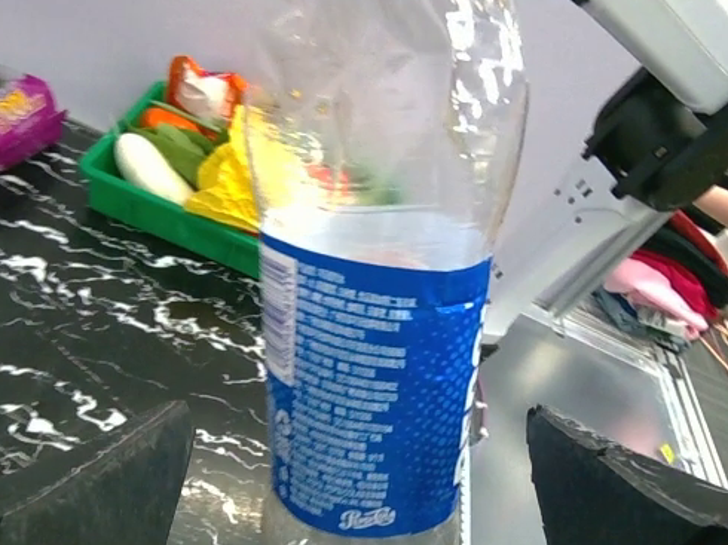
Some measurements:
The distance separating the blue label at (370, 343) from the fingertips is 27 mm.
